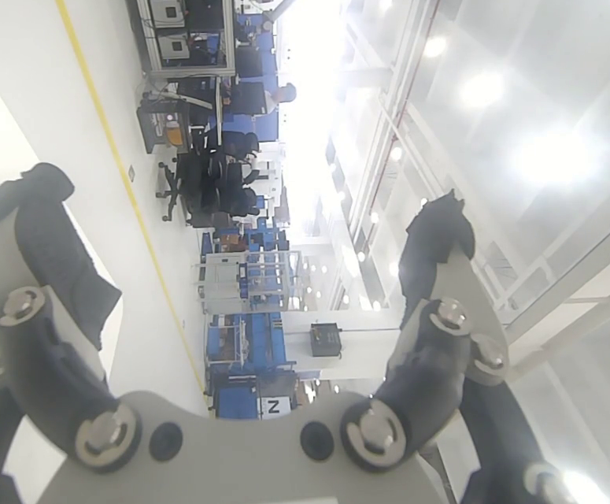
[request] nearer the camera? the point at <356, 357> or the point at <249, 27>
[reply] the point at <249, 27>
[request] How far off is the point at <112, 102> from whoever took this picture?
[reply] 7.5 ft
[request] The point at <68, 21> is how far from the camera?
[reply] 5.4 ft
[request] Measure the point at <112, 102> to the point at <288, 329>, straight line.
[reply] 17.6 ft
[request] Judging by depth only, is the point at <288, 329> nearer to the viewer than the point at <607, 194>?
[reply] no
